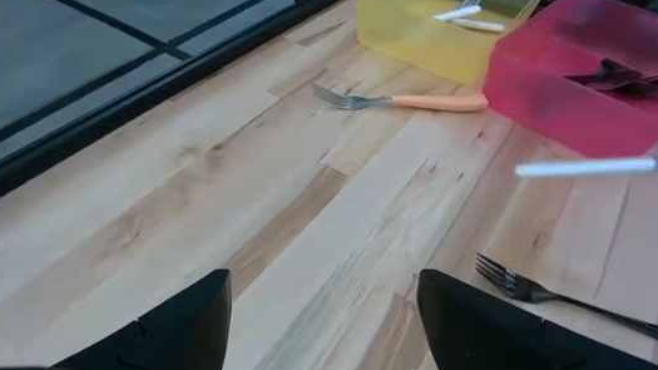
tcp to the orange-handled fork at x=473, y=102 along the approach axis, how far
384 mm
tcp to the dark fork at x=519, y=287 along the approach axis, how far
185 mm
Teleop check: in the wrist view, should I jog up or down to line up with the dark fork at x=519, y=287, and how far?
down: 106 mm
Sideways distance, fingertips to the orange-handled fork at x=473, y=102?
right: 199 mm
Gripper needs to go left or right to reach the dark fork at x=519, y=287?
right
